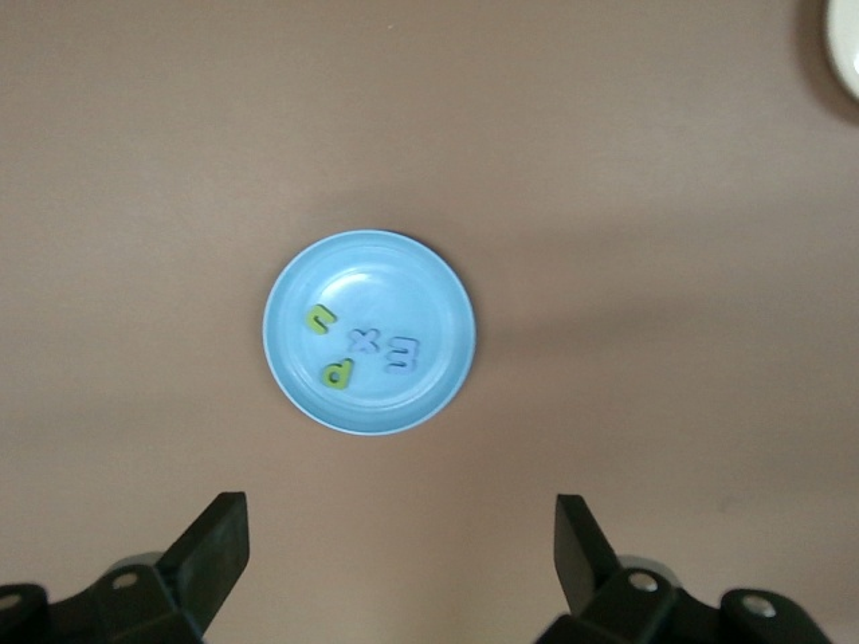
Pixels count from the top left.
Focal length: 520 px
end-effector offset to the blue plate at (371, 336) - left: 2.0 inches, then up: 0.9 inches, then forward: 13.8 inches
